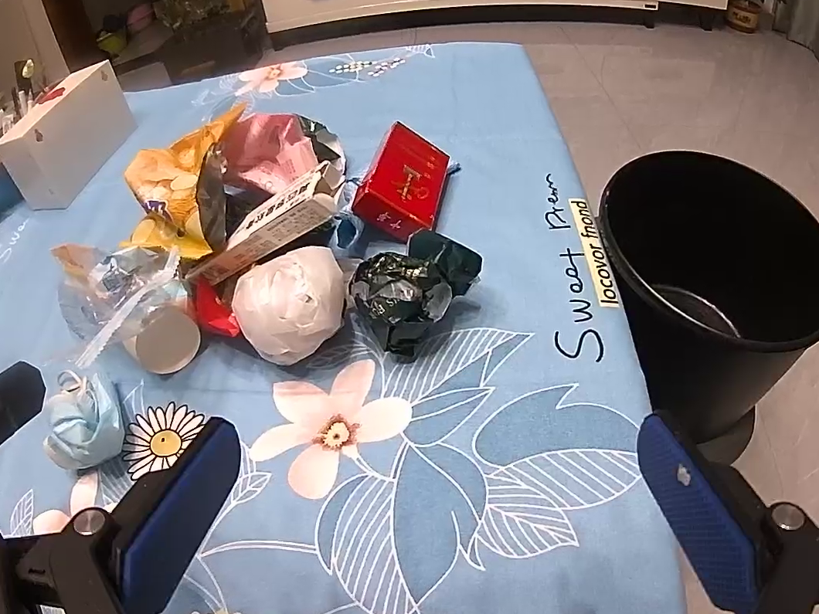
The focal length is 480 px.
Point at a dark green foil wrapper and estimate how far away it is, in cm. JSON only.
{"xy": [400, 295], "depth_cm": 26.9}
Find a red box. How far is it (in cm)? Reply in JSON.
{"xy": [400, 191], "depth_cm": 33.9}
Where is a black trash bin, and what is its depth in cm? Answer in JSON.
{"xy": [726, 271], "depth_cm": 44.3}
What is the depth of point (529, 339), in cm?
29.2
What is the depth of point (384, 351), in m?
0.272
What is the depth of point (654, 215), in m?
0.427
